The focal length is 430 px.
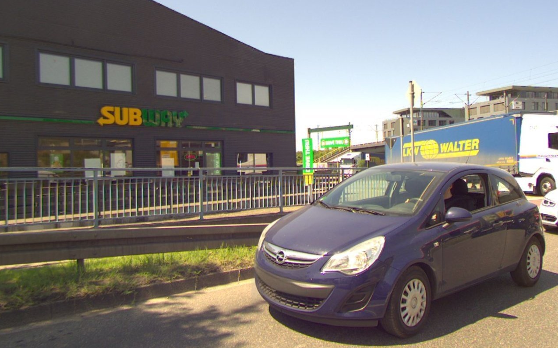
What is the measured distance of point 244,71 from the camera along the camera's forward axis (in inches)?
837

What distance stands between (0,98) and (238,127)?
10047 mm

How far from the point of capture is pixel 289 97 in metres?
23.5

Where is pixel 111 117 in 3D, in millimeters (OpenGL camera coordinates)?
(-6390, 2070, -16412)

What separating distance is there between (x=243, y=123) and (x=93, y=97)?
24.2ft

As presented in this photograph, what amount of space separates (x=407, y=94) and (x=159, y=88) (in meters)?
11.8

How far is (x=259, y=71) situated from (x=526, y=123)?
1363 cm

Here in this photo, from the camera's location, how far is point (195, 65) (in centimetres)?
1926

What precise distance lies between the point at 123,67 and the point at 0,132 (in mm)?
5058

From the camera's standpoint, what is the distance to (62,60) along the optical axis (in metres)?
15.4

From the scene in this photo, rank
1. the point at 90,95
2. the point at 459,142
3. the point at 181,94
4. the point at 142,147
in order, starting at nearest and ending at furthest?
the point at 90,95, the point at 142,147, the point at 181,94, the point at 459,142

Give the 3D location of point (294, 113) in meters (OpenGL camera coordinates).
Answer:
(0.85, 3.18, -23.80)

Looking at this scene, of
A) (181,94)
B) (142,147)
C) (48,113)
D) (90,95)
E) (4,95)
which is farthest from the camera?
(181,94)

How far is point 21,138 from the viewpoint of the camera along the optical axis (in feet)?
47.0

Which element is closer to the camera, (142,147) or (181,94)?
(142,147)

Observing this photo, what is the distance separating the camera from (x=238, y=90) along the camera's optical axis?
836 inches

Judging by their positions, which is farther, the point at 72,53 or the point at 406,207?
the point at 72,53

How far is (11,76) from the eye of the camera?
46.5 feet

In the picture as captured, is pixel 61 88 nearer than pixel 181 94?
Yes

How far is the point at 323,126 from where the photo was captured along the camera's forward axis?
62.6ft

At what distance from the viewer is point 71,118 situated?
15495 mm

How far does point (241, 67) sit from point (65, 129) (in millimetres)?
8909

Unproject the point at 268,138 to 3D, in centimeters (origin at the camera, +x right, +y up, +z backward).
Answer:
(-53, 175, -2241)
